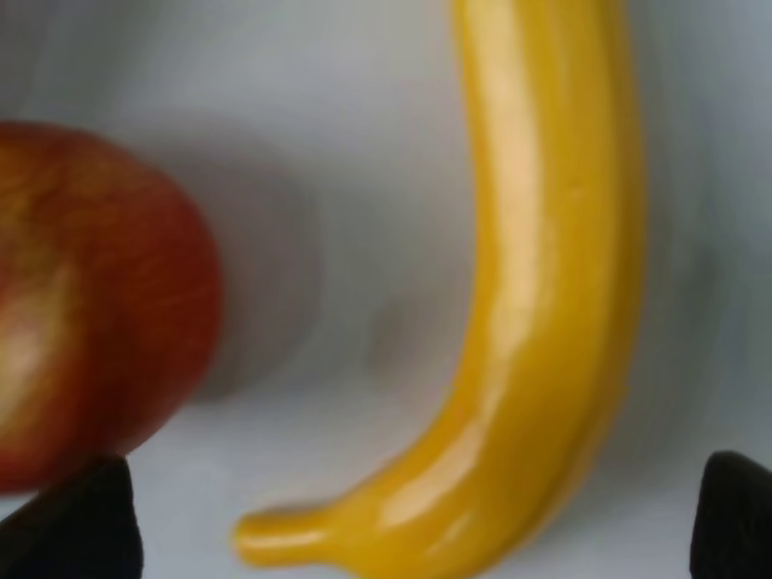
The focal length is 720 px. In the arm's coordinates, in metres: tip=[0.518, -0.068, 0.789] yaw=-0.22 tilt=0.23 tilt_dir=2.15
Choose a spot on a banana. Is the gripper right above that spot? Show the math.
Banana: at (515, 434)
Spot straight below the gripper: (446, 351)
Gap right in the picture ≈ 0.018 m
Gap up in the picture ≈ -0.006 m
Picture right, in the arm's axes = (cos(yaw), sin(yaw)) = (cos(-0.22), sin(-0.22)) = (0.976, -0.218)
Picture up, in the arm's axes = (-sin(yaw), cos(yaw)) = (0.218, 0.976)
Move = gap right × picture right + gap up × picture up = 0.018 × (0.976, -0.218) + (-0.006) × (0.218, 0.976) = (0.016, -0.010) m
Goal = tip + move = (0.518, -0.068) + (0.016, -0.010) = (0.534, -0.078) m
Distance to move = √(0.016² + (-0.010)²) = 0.019 m
Lined up (within 0.02 m)? 0.019 < 0.02, so yes
